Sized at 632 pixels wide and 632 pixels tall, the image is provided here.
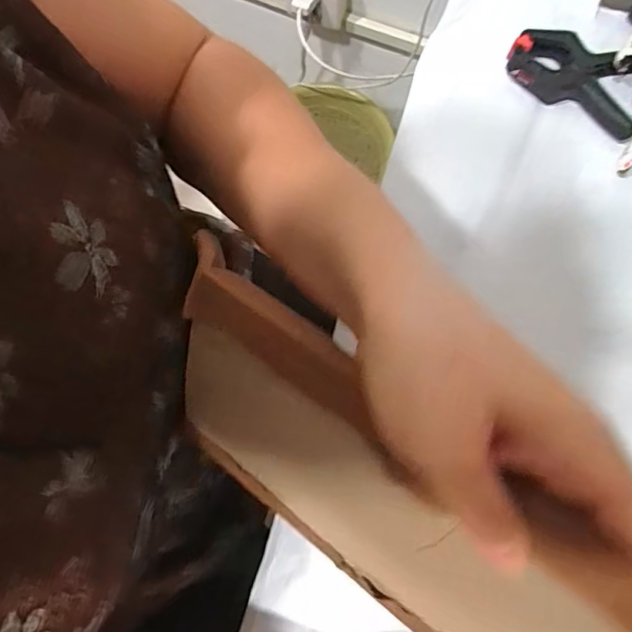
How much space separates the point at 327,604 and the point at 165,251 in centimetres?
25.4

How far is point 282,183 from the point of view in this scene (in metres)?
0.232

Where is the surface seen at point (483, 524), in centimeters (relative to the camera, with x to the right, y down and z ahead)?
(5.7, 7.2, 17.9)

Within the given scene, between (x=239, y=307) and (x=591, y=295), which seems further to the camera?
(x=591, y=295)

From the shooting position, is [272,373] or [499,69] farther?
[499,69]

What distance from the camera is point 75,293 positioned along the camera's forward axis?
0.195 metres

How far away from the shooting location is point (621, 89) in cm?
40.4

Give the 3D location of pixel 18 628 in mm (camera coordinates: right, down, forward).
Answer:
(-113, 119, 197)

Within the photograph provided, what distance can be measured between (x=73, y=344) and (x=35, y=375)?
1.8cm

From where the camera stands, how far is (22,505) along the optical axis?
0.612ft

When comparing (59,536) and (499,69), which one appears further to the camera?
(499,69)

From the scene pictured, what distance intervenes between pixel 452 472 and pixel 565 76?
343 mm

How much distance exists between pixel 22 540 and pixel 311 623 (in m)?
0.216

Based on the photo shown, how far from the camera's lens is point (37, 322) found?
185 mm

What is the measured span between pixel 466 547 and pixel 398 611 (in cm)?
8.8

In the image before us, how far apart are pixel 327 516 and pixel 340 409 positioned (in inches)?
3.02

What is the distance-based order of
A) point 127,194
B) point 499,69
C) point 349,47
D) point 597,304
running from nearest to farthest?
1. point 127,194
2. point 597,304
3. point 499,69
4. point 349,47

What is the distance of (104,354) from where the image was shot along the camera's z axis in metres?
0.211

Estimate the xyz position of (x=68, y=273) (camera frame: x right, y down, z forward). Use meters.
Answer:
(-0.092, -0.016, 0.191)

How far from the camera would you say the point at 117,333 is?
0.215 meters

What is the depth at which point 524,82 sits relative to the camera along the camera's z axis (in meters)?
0.395

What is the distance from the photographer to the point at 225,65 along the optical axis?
284mm

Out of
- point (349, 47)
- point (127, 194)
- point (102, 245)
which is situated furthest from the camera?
point (349, 47)
